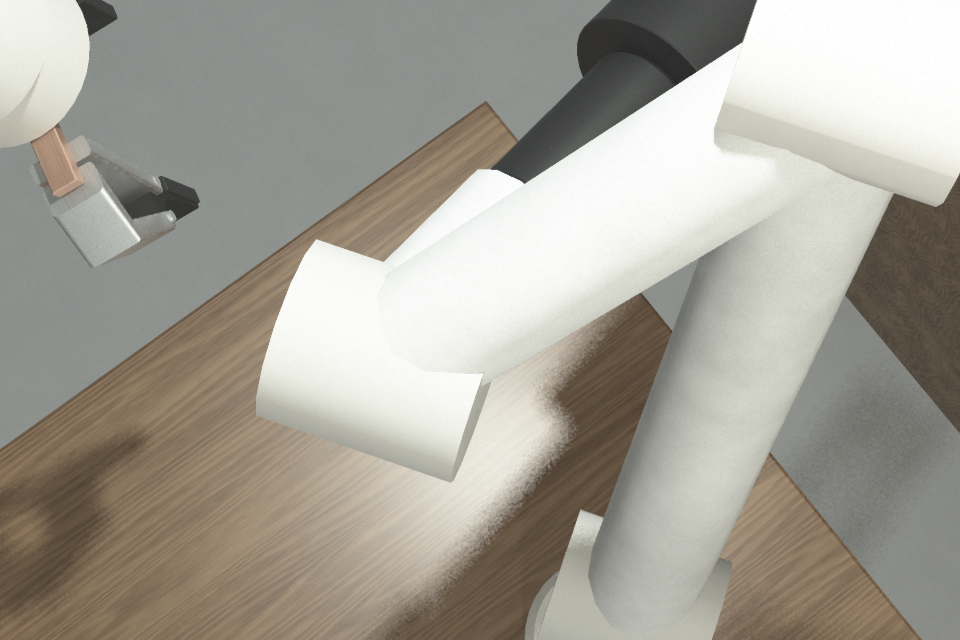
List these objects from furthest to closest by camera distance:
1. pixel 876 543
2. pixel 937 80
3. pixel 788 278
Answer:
1. pixel 876 543
2. pixel 788 278
3. pixel 937 80

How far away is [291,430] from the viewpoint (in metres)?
1.080

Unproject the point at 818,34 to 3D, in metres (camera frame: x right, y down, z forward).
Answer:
(0.090, -0.076, 0.576)

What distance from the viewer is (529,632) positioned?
3.361 ft

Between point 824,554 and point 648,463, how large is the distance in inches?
12.65

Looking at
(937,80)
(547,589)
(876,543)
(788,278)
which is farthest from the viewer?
(876,543)

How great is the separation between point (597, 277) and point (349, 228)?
0.481 m

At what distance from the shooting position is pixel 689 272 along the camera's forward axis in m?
1.904

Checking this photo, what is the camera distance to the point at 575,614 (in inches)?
34.33

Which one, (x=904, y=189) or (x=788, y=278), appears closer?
(x=904, y=189)

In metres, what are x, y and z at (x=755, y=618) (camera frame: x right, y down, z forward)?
(0.135, 0.146, 1.060)

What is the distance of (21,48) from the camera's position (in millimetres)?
709

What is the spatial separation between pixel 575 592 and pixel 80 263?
1.110 meters

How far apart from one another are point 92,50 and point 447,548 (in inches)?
39.60

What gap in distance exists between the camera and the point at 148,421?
1080mm

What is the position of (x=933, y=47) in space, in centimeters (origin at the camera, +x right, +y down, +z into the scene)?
(12.0, -7.2, 57.5)

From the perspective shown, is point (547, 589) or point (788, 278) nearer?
point (788, 278)

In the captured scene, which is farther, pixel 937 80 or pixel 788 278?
pixel 788 278

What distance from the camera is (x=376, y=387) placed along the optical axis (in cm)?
67.3

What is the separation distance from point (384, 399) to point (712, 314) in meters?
0.108

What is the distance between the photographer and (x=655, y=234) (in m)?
0.624

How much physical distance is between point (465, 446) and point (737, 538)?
39.2 centimetres

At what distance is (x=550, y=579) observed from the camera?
103.2cm
